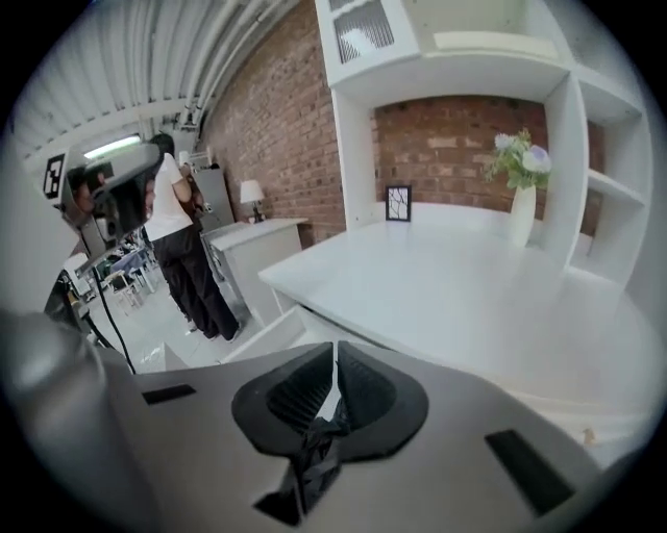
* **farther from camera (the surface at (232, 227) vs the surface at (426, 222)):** the surface at (232, 227)
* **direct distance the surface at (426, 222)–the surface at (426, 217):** 1 inch
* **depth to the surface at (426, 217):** 23 inches
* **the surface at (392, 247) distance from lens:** 16 inches
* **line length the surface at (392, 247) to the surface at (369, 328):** 11 inches
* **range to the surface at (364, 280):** 11 inches
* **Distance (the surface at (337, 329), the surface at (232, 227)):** 66 inches
